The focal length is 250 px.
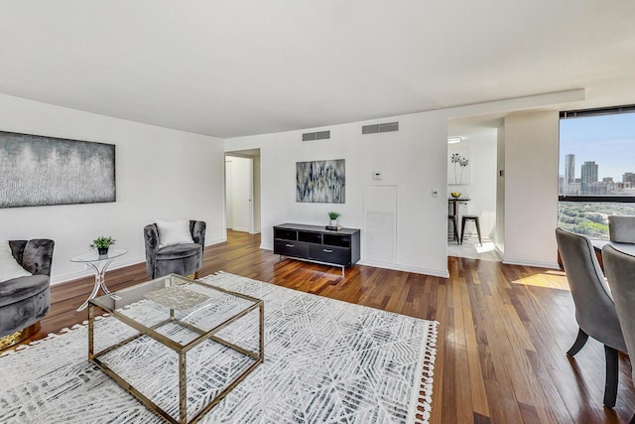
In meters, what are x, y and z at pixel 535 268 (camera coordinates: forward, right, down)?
(3.99, 3.41, 0.88)

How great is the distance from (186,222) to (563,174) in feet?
20.2

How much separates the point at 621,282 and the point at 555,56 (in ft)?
6.78

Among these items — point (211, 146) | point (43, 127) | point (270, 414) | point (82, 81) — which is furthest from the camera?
point (211, 146)

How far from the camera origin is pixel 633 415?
135 cm

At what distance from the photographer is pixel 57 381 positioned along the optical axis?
1.69 m

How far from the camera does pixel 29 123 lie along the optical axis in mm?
3199

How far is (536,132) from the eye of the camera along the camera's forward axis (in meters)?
3.95

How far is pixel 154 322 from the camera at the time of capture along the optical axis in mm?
2297

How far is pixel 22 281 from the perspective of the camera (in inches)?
87.2

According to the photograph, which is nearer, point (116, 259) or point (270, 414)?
point (270, 414)

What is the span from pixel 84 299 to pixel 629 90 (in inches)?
279

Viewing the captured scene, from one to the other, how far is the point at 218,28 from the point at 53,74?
202cm

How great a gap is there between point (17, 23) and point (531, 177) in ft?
19.3

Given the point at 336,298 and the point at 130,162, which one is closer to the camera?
the point at 336,298

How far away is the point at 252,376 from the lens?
175cm

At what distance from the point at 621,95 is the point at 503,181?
165cm

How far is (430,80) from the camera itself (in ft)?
8.80

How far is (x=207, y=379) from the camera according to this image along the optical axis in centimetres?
173

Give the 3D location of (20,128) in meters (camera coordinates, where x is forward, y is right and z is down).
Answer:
(3.14, -3.66, -1.03)

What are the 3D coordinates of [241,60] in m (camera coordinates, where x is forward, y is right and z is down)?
(2.24, -0.67, -1.33)

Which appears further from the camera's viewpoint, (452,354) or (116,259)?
(116,259)

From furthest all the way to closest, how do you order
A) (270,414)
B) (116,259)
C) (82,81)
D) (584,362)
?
(116,259) > (82,81) > (584,362) > (270,414)
